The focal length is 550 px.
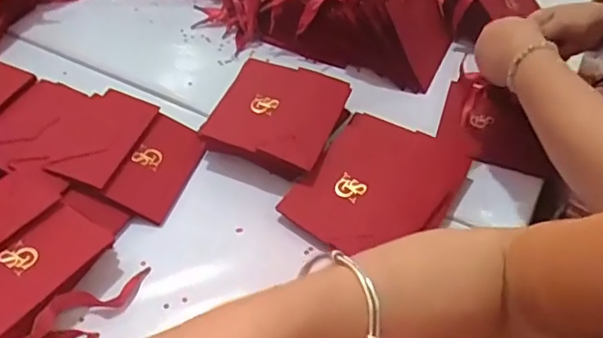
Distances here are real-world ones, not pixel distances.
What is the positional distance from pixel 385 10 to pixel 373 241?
317 millimetres

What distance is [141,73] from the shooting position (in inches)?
30.62

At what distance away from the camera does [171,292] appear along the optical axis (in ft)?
1.803

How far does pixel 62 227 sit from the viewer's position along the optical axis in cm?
55.1

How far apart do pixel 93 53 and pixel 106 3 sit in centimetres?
13.2

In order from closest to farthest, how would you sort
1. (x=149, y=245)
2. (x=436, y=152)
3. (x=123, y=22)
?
(x=149, y=245), (x=436, y=152), (x=123, y=22)

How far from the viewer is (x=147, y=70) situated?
2.557 ft

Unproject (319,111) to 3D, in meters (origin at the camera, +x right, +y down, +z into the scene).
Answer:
(0.022, -0.068, 0.659)

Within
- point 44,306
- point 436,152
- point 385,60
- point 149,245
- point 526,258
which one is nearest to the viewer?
point 526,258

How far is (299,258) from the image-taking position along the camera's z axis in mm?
592

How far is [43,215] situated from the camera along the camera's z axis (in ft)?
1.807

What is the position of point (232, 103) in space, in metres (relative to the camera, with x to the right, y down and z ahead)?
(-0.085, -0.080, 0.673)

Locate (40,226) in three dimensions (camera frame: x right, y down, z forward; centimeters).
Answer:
(-25.7, 5.6, 54.3)

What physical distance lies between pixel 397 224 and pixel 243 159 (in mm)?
197

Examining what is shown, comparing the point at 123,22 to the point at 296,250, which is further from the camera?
the point at 123,22

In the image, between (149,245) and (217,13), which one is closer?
(149,245)

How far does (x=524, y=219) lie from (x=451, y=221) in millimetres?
101

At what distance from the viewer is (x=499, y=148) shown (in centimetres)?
66.2

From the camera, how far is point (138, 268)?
0.572 m

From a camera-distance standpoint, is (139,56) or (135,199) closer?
(135,199)

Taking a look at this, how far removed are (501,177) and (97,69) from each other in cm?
56.6

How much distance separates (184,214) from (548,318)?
1.398 feet

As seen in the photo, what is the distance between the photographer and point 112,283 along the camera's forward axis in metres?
0.564
